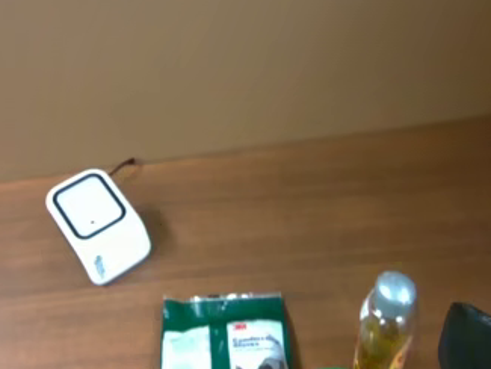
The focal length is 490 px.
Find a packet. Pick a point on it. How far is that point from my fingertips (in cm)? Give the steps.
Where the fingertips would meet: at (202, 325), depth ≈ 9.5 cm
Packet: at (227, 357), depth ≈ 49.9 cm
Ahead = object depth - fingertip depth = 49.9 - 9.5 = 40.4 cm
Right of the fingertips ≈ 2.4 cm
Down from the fingertips ≈ 18.1 cm
Straight-line distance = √(ahead² + right² + down²) = √(40.4² + 2.4² + 18.1²) = 44.3 cm
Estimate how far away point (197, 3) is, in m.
0.637
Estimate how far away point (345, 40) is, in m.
0.685
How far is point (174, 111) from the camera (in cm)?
74.2
